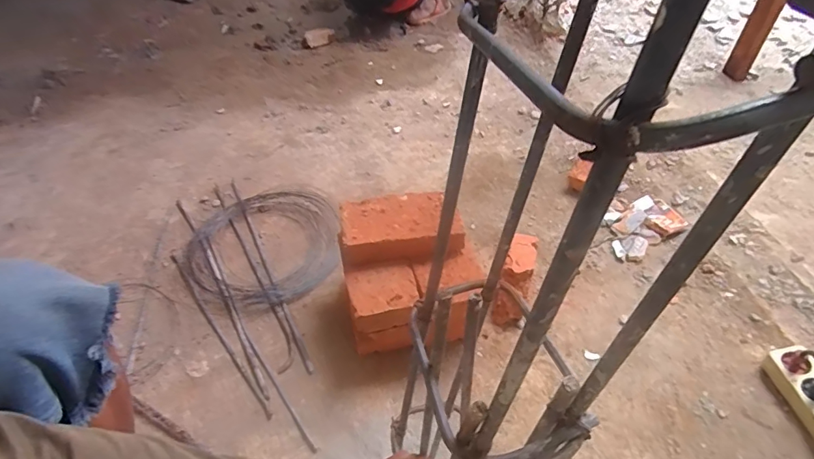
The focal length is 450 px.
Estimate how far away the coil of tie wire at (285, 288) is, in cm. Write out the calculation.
Edge pixels: (182, 252), (339, 252)
Physical size ≈ 32.7 cm
Size in pixels = 339 − 182 = 157 px
Distance = focal length × physical size ÷ size in pixels = 450 × 32.7 ÷ 157 = 93.7 cm
